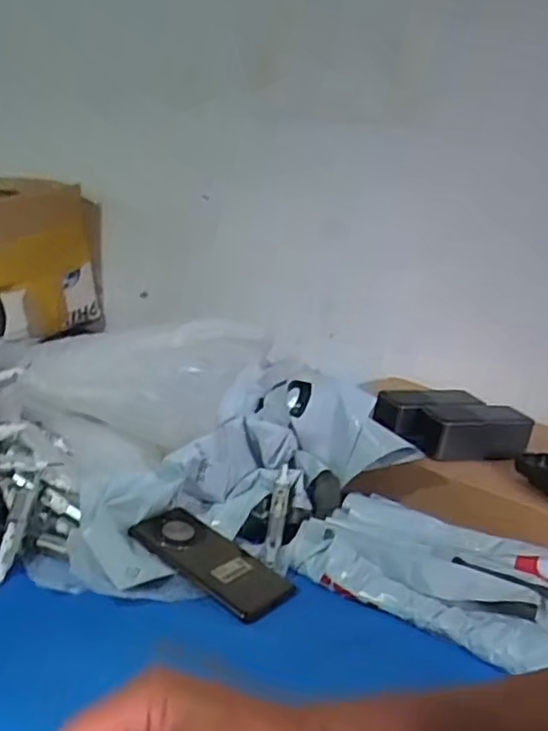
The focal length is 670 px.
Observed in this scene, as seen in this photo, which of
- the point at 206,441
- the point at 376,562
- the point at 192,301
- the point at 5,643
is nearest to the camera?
the point at 5,643

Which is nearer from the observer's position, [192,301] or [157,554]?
[157,554]

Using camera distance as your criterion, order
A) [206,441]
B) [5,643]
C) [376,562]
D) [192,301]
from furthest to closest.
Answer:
[192,301], [206,441], [376,562], [5,643]

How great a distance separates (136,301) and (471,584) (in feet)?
2.910

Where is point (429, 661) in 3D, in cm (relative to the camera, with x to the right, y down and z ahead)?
(13.4, 25.5, 55.7)

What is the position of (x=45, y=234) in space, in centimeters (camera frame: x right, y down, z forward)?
(-42.2, -23.7, 126.5)

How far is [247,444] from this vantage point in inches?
30.31

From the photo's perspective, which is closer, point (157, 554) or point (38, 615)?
point (38, 615)

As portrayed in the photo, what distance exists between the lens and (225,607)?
0.576 m

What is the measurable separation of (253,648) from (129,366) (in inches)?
17.32

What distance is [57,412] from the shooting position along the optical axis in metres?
0.841

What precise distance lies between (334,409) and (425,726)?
17.65 inches

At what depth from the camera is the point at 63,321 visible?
1287 mm

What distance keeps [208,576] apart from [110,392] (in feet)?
1.108

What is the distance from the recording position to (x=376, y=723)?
0.306 meters

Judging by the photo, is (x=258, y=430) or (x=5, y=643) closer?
(x=5, y=643)

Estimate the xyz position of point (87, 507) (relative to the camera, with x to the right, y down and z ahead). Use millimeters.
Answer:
(-195, 149, 685)

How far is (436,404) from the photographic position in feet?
2.614

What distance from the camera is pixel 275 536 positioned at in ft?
2.209

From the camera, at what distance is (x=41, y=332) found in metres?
1.264

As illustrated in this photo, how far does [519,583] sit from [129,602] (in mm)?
339

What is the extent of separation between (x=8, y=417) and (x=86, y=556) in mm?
271

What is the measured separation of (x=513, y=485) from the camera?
27.91 inches
